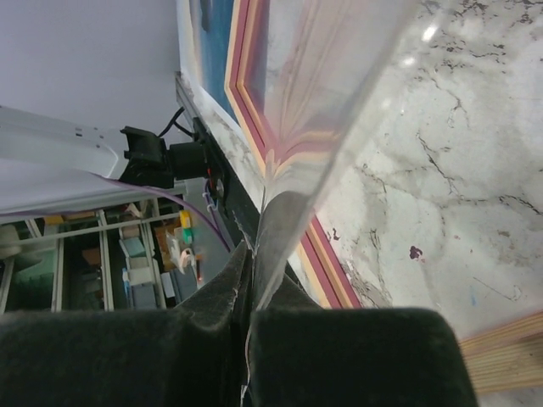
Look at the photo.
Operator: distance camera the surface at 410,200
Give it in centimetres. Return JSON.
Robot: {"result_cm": 18.0}
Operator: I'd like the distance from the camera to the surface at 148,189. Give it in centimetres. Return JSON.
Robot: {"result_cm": 49.3}
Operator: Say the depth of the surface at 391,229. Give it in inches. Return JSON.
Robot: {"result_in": 7.8}
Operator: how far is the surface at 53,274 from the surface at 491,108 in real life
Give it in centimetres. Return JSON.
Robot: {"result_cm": 292.8}
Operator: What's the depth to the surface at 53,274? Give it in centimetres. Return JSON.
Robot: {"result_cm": 243.3}
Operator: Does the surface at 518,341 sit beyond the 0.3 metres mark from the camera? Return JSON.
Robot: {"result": false}
